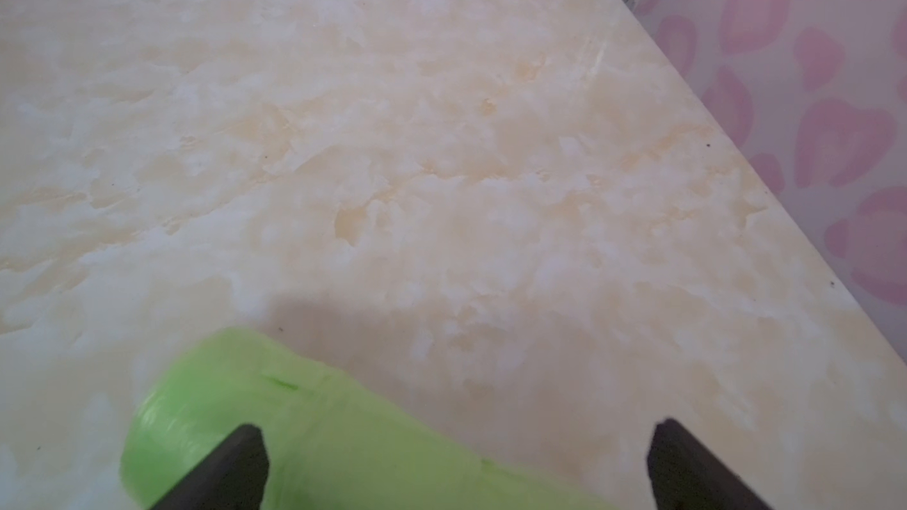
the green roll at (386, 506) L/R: Left
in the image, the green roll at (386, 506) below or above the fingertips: Below
